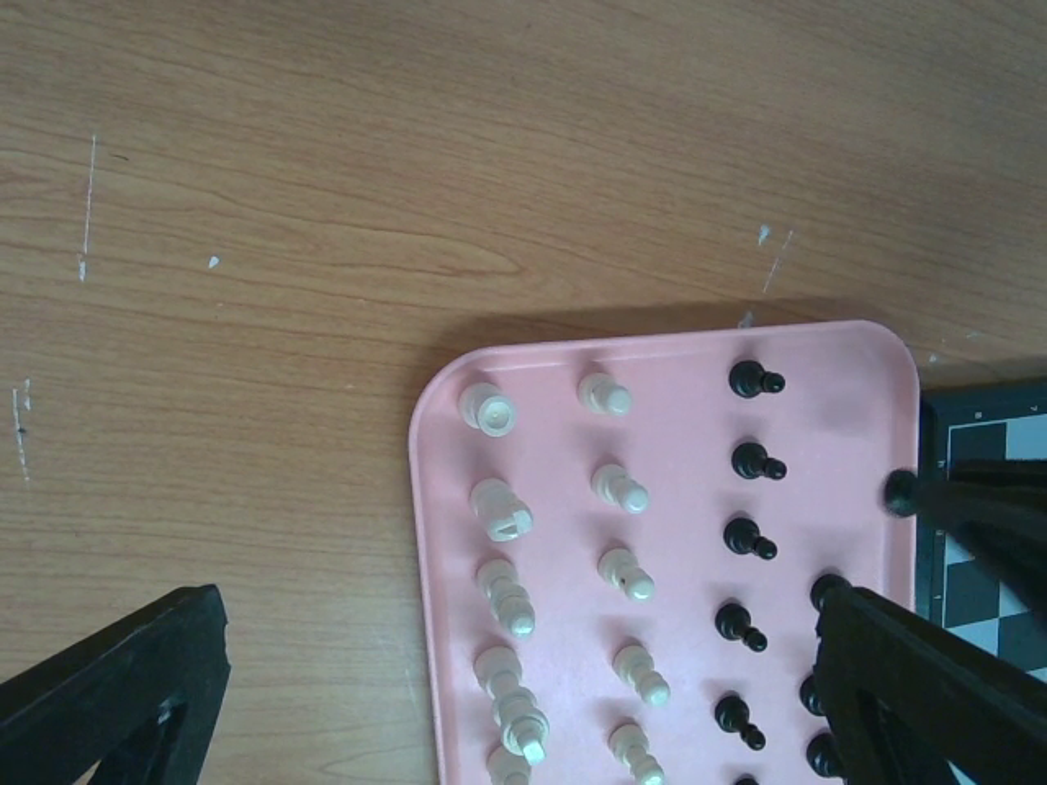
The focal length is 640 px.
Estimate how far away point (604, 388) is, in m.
0.242
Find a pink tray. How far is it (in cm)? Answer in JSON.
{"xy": [841, 424], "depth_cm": 28.2}
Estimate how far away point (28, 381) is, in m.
0.208
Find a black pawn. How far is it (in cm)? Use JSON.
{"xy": [743, 538], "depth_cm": 27.1}
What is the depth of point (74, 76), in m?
0.201
